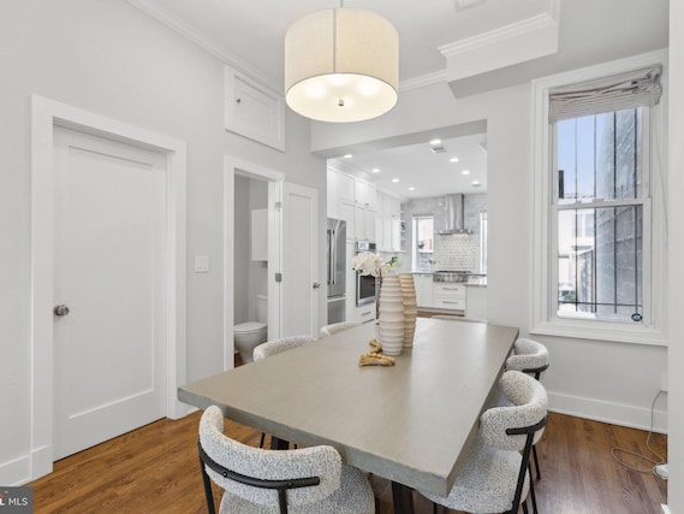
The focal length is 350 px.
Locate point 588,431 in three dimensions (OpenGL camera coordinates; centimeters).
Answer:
(167, -119, -242)

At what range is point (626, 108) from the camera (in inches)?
102

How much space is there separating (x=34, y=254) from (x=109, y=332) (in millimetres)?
679

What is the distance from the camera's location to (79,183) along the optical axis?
2.07 metres

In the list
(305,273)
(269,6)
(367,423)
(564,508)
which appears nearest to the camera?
(367,423)

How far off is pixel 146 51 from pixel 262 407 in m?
2.46

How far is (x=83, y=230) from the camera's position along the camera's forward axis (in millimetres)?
2085

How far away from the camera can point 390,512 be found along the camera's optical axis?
1611 mm

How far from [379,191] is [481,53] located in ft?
15.5

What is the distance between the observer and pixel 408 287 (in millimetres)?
1671

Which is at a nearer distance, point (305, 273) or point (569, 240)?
point (569, 240)

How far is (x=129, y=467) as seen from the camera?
6.31ft

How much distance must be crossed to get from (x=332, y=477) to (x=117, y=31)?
271 cm

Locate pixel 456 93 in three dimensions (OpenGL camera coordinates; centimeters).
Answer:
(96, 138, -297)

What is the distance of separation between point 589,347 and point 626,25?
214cm

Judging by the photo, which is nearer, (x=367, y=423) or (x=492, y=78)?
(x=367, y=423)

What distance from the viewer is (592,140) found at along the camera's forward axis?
2.76 m

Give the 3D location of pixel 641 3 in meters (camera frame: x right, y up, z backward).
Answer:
(1.67, 1.42, -2.00)

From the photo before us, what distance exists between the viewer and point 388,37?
5.07 feet

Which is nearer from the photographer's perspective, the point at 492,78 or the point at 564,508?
the point at 564,508

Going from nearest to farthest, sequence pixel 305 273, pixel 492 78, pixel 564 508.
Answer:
pixel 564 508 < pixel 492 78 < pixel 305 273

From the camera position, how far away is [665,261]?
242 cm

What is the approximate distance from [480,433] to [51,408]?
85.2 inches
